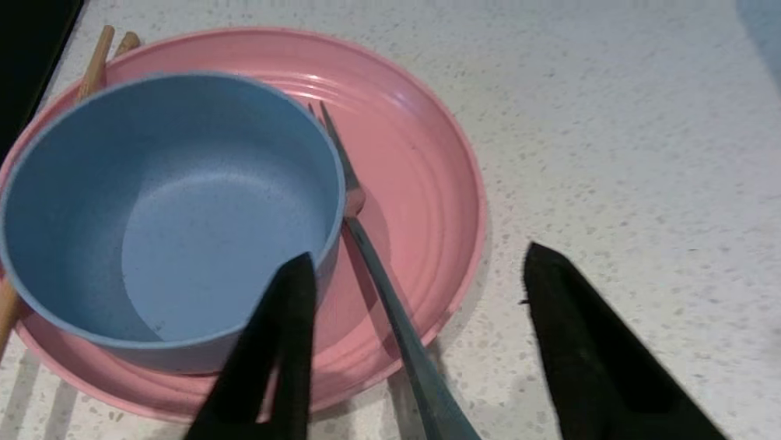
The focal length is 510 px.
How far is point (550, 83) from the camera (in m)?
0.313
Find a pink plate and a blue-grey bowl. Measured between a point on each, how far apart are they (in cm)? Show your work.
Pink plate: at (399, 129), depth ≈ 26.0 cm
Blue-grey bowl: at (174, 189), depth ≈ 23.6 cm
Difference in the image plane ≈ 11.2 cm
Depth difference = 26.0 - 23.6 = 2.4 cm
Distance = √(difference in the image plane² + depth difference²) = √(11.2² + 2.4²) = 11.5 cm
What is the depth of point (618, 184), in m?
0.282
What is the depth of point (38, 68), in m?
0.275
